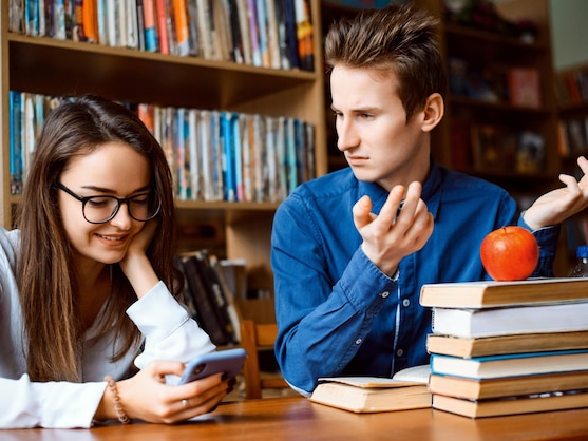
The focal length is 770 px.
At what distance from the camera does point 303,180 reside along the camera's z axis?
2.51 m

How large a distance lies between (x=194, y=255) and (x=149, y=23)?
726mm

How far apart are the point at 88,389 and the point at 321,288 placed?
49 cm

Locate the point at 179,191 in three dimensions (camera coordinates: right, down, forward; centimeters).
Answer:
(-34, -9, 227)

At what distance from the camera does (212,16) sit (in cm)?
235

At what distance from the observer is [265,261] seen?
2.63 meters

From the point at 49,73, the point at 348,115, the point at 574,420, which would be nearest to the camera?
the point at 574,420

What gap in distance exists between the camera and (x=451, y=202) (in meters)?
1.58

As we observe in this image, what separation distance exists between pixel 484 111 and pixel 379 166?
3385 mm

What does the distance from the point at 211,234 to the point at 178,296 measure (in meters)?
2.93

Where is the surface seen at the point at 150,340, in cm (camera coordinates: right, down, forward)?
(-26, 22, 142)

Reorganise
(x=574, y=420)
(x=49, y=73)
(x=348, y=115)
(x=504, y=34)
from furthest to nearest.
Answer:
(x=504, y=34) → (x=49, y=73) → (x=348, y=115) → (x=574, y=420)

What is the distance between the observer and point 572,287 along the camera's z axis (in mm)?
1098

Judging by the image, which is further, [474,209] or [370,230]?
[474,209]

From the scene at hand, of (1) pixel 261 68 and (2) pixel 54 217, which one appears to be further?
(1) pixel 261 68

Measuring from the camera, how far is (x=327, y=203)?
1557 mm

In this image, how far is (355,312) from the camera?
1.22 m

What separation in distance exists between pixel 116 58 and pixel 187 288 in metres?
0.74

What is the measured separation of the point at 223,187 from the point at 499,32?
264cm

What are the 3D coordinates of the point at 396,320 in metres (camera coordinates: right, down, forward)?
(0.19, 0.19, 1.45)

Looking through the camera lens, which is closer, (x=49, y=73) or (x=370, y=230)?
(x=370, y=230)

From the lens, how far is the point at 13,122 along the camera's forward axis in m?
1.94

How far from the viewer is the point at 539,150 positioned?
178 inches
